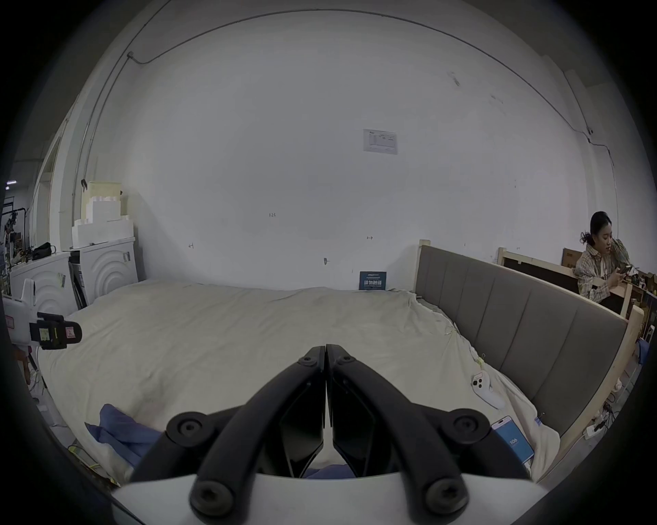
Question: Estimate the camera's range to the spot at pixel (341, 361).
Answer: 8.3 centimeters.

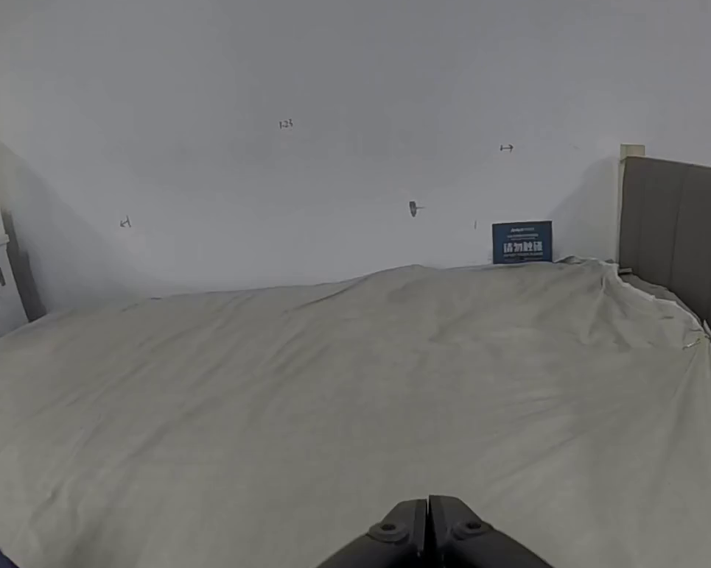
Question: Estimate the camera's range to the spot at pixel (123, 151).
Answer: 125.9 centimeters.

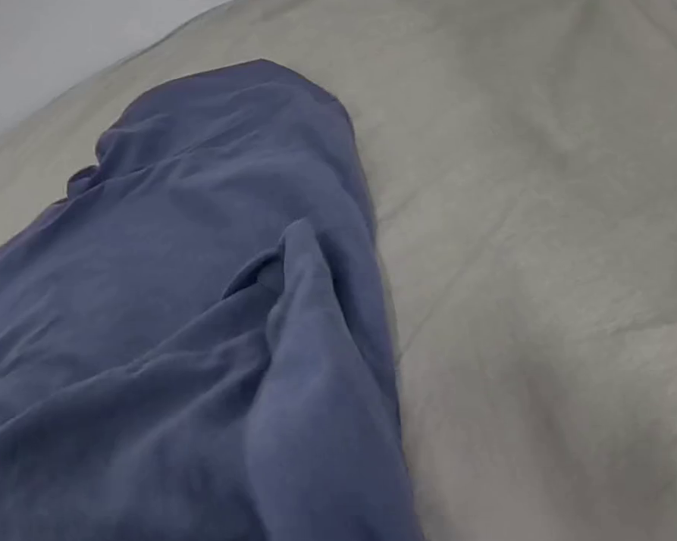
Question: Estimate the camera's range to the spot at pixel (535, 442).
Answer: 12.3 centimeters.

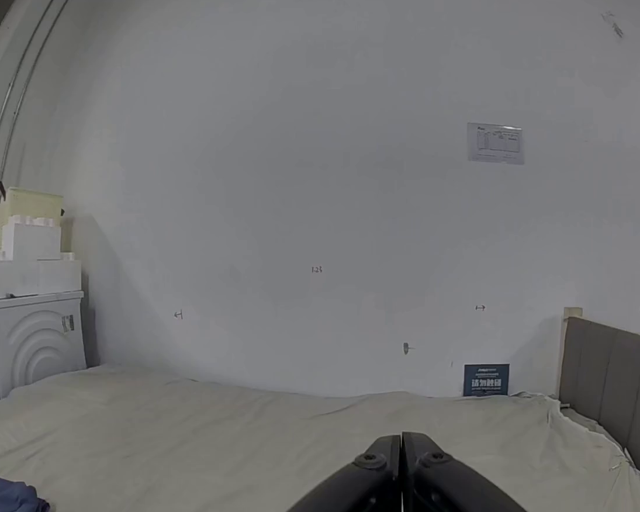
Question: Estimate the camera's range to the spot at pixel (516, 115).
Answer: 108.3 centimeters.

